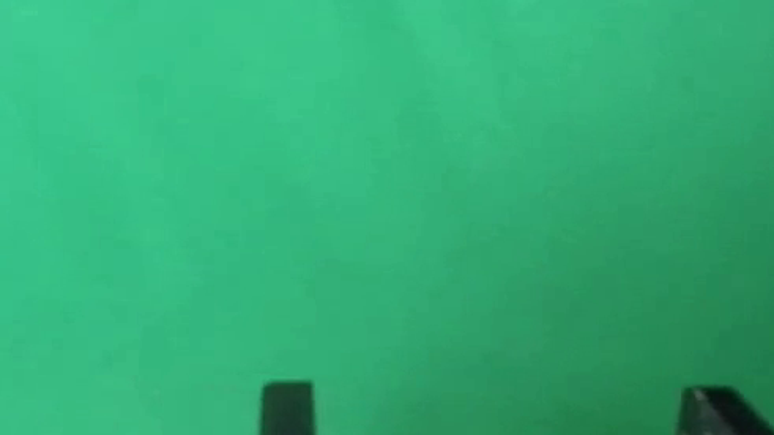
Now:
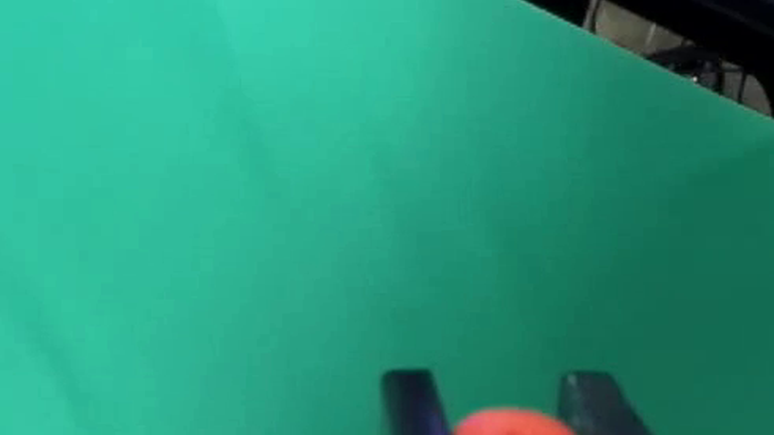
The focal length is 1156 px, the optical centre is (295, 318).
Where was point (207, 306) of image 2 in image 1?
[250, 94]
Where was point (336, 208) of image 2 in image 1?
out of view
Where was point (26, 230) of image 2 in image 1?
out of view
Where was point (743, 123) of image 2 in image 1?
out of view
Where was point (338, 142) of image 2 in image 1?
out of view
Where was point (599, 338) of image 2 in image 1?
out of view
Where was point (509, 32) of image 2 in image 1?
out of view
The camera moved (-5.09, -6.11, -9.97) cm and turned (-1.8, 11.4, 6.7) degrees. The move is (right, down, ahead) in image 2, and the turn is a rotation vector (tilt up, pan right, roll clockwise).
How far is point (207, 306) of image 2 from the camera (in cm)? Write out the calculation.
In image 1: (250, 94)
Lens distortion: small
With the camera's turn undone = (250, 94) rotated by (1.8, -11.4, -6.7) degrees = (-15, 69)
Shift in y = 69 − 306 = -237 px
Pixels from centre = 69 − 318 = -249 px
Depth = (focal length × move down − pixels from centre × move ahead) ÷ shift = (1156 × (-6.11) − (-249) × (-9.97)) ÷ (-237) = (-7063.16 − 2482.53) ÷ (-237) = -9545.69 ÷ (-237) = 40.3 cm
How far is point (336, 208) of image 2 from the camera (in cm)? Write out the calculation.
In image 1: out of view, so can't triangulate
Estimated depth ≈ 42.8 cm
